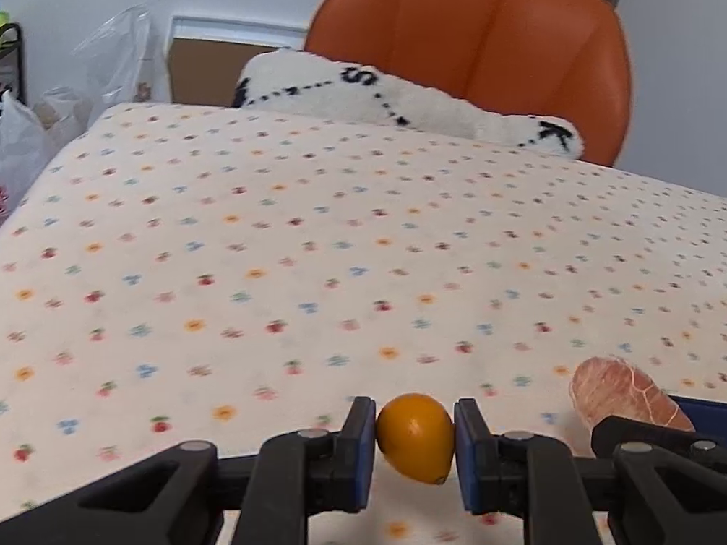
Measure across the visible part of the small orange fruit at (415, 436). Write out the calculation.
Physical size ~ 2.5 cm
Edge pixels: (415, 393), (415, 481)
Apparent size = 481 - 393 = 88 px
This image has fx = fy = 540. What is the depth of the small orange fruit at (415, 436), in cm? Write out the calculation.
Depth = focal length * physical size / apparent size = 540 * 2.5 / 88 = 15.3 cm
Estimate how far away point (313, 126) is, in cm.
41.5
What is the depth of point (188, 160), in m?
0.33
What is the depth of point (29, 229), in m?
0.24
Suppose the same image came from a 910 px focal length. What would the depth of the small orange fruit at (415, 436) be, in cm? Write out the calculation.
Depth = focal length * physical size / apparent size = 910 * 2.5 / 88 = 25.9 cm
